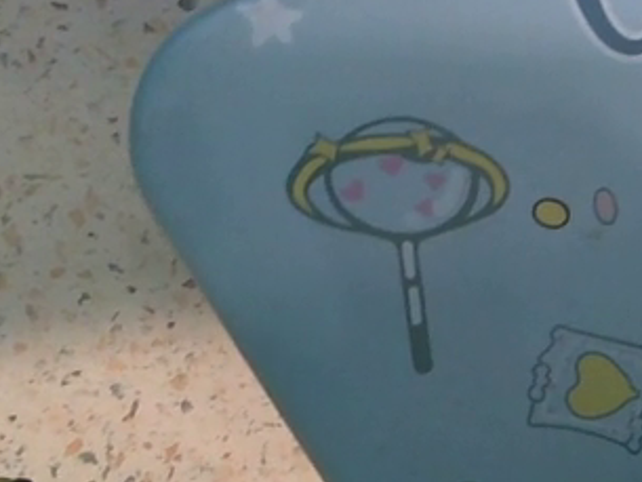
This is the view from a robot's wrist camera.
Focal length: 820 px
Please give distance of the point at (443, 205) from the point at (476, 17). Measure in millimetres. Roughly 19mm in a straight line.
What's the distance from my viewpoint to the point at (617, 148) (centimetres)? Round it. Approximately 8cm.
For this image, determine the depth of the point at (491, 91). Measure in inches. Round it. Looks like 3in.
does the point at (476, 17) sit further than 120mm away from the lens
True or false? False.
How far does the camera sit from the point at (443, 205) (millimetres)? About 82mm from the camera.
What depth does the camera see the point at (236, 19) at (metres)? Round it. Roughly 0.08m.
